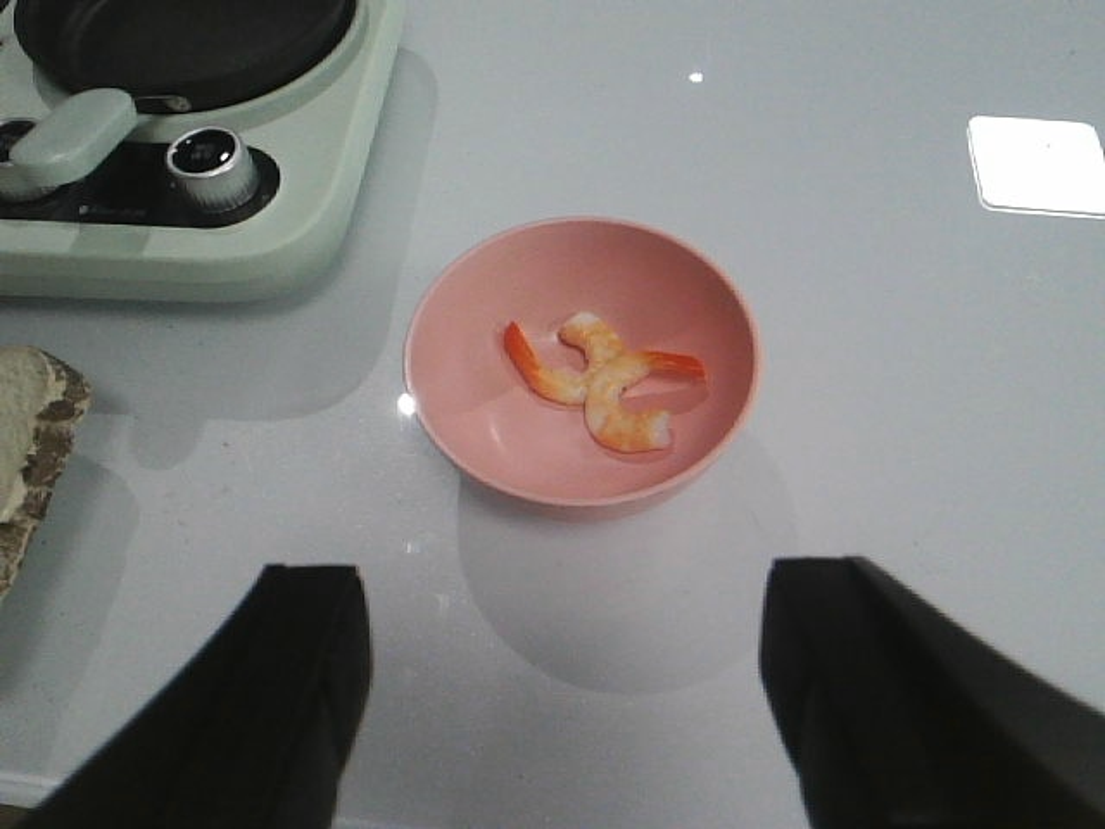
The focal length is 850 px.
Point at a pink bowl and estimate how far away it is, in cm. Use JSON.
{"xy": [543, 272], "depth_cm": 36.6}
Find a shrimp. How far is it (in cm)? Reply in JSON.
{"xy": [624, 430], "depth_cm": 35.0}
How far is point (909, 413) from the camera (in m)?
0.370
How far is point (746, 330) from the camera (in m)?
0.324
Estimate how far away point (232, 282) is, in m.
0.365
